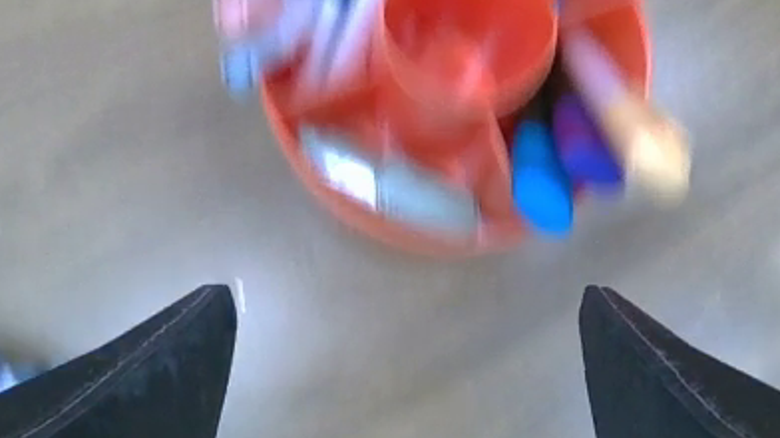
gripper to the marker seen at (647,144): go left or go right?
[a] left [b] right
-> [b] right
